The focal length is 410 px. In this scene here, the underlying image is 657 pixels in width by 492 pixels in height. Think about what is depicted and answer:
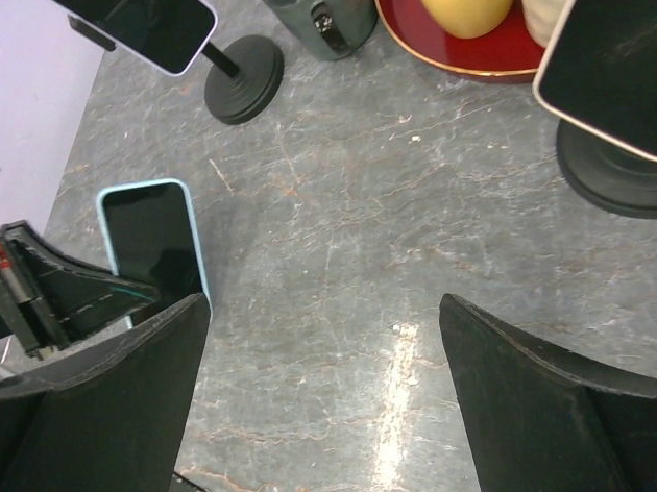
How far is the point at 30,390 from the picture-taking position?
6.8 cm

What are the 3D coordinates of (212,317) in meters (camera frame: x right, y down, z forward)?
(-0.121, 0.075, 0.425)

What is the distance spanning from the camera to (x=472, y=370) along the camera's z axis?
0.116 m

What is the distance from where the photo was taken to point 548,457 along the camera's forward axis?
3.03 inches

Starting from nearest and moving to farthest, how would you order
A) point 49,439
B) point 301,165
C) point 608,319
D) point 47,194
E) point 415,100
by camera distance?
point 49,439 < point 608,319 < point 415,100 < point 301,165 < point 47,194

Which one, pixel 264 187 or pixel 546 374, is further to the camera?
pixel 264 187

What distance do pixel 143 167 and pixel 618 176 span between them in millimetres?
533

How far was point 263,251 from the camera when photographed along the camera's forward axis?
0.412m

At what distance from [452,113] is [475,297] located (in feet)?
0.519

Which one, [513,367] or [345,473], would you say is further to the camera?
[345,473]

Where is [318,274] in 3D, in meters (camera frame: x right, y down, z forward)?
(-0.009, 0.026, 0.373)

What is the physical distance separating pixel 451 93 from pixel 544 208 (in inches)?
5.16

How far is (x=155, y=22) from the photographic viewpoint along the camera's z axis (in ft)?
1.134

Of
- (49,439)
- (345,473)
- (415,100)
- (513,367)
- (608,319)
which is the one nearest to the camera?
(49,439)

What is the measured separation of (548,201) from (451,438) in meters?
0.182

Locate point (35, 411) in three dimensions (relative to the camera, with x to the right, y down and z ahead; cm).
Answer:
(-4.5, 2.5, 6.2)

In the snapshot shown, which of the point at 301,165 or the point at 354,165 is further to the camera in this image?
the point at 301,165

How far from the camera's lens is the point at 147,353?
0.325 ft

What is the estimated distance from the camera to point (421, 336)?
0.313 m

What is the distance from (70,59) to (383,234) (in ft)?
2.354

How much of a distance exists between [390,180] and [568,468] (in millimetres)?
304

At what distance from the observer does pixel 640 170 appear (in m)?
0.252

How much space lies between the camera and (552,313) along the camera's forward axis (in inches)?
10.75
